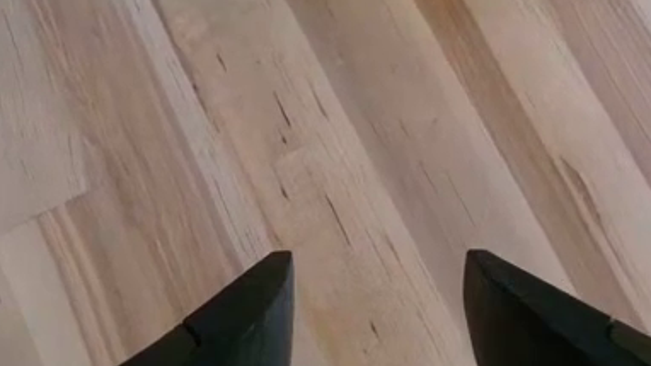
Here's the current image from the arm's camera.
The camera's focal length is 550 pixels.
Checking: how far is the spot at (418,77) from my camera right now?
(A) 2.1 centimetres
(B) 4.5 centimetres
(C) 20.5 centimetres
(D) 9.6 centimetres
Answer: (C)
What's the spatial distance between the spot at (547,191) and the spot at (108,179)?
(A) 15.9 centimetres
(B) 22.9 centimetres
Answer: (A)
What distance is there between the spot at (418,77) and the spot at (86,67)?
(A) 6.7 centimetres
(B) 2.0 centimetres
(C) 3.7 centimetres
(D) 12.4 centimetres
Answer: (D)
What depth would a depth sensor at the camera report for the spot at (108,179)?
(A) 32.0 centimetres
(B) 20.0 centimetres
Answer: (B)
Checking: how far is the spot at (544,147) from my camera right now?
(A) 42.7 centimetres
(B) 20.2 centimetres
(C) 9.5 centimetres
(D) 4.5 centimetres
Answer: (B)
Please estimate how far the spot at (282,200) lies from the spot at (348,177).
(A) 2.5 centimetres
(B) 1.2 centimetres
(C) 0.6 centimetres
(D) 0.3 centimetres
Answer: (A)
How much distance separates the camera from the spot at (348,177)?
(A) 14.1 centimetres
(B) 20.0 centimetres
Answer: (B)
